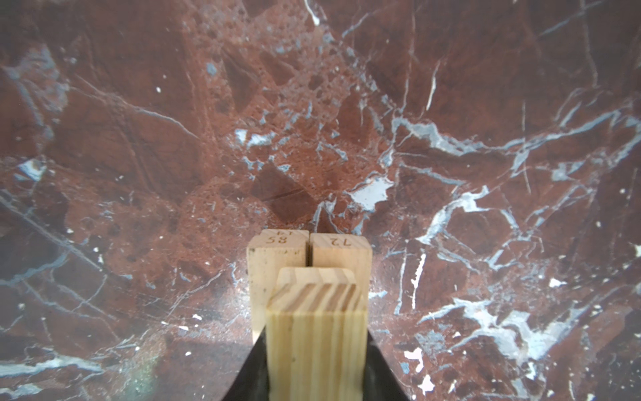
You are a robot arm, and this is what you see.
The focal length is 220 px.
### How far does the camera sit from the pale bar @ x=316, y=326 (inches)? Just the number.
2.6

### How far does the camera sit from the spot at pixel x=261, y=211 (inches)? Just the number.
4.7

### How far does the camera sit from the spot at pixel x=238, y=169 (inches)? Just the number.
4.5

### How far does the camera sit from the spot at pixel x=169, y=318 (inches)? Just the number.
5.3

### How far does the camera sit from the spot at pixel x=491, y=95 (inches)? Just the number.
4.3

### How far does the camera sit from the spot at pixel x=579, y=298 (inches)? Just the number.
5.2

